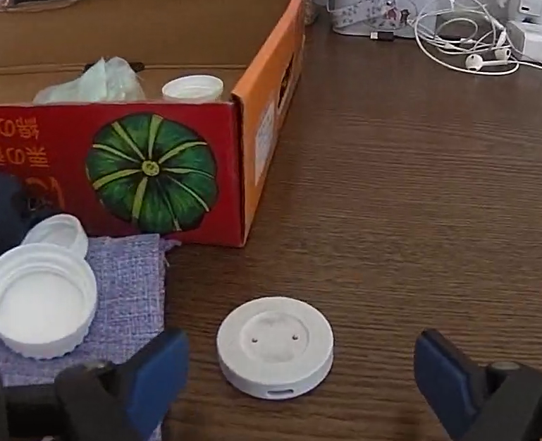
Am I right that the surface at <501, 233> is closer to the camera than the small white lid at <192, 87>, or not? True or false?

True.

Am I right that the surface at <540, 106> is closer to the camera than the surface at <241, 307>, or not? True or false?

False.

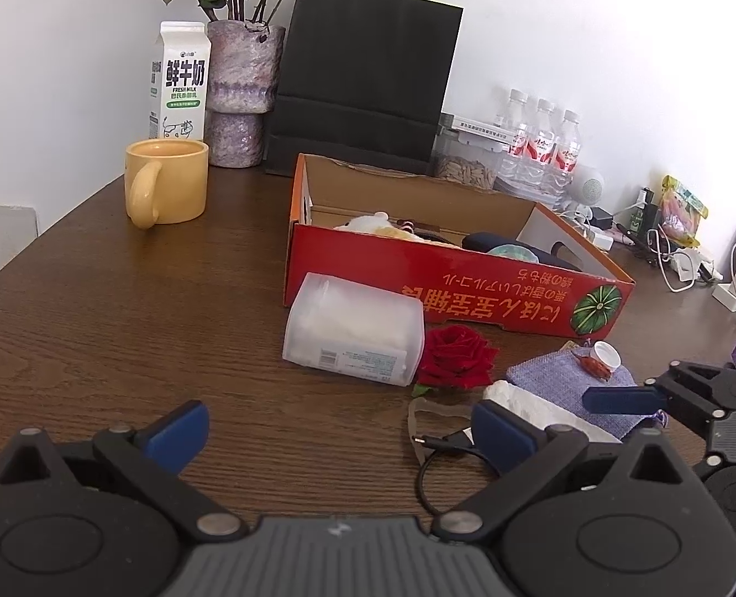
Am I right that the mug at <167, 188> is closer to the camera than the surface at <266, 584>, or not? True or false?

False.

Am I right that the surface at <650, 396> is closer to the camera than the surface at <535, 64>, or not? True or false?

True.

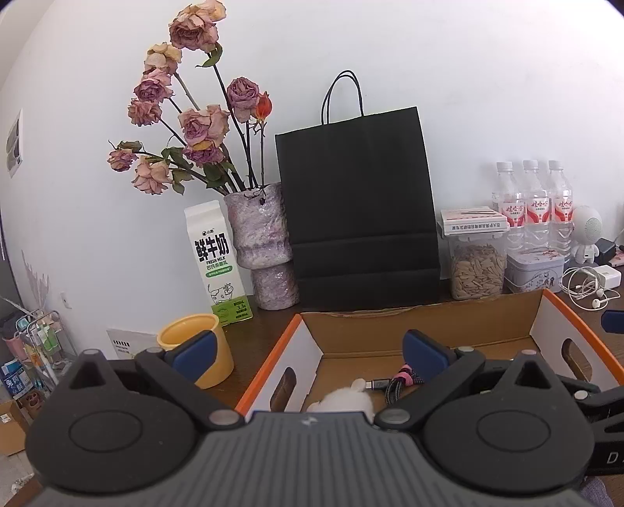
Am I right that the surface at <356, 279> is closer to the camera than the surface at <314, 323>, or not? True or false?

False.

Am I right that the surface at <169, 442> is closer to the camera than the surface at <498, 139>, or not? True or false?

True.

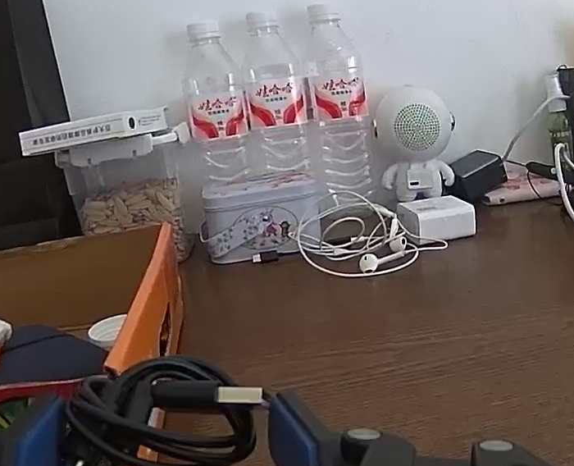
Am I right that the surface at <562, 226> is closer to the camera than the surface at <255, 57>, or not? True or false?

True.

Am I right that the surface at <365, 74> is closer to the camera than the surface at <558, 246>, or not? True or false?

False.

